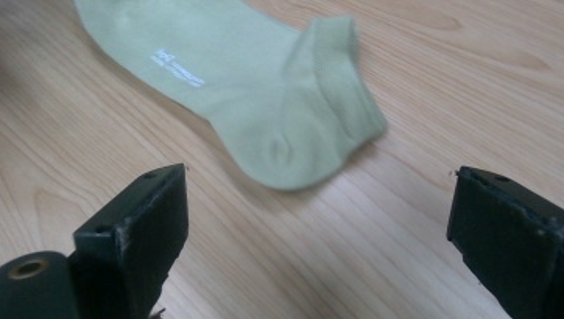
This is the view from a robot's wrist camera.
Prompt: Determine whether the sock at 267,83 is located at a distance greater than 400mm from the camera. Answer yes or no.
Response: no

Prompt: Determine whether the surface at 532,67 is located at a distance greater than 100mm from the camera. Answer yes or no.
Response: yes

Prompt: Determine whether the surface at 265,153 is located at a distance greater than 200mm from the camera. Answer yes or no.
Response: no

